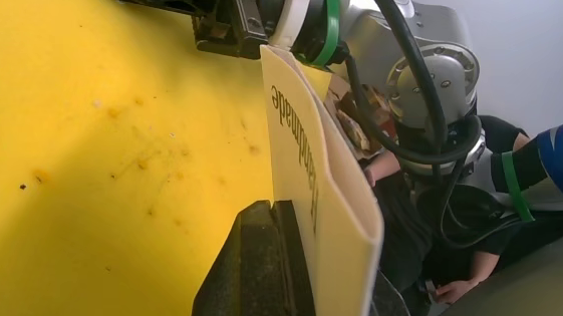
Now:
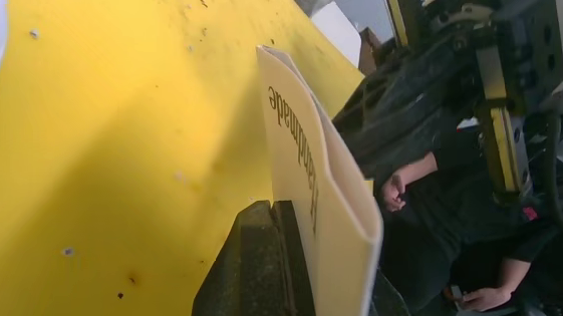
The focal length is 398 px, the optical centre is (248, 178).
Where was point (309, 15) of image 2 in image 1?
out of view
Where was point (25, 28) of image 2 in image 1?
out of view
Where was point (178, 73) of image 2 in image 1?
[111, 25]
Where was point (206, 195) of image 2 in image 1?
[129, 128]
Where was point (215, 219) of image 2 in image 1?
[137, 149]
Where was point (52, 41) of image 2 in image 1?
out of view
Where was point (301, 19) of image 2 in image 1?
hidden
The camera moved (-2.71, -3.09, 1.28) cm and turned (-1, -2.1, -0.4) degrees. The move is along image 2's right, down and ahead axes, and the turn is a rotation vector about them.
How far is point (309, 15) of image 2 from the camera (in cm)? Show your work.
In image 1: out of view, so can't triangulate
Depth by eye ≈ 37.3 cm
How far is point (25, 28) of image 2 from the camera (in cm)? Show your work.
In image 1: out of view, so can't triangulate
Depth by eye ≈ 13.1 cm
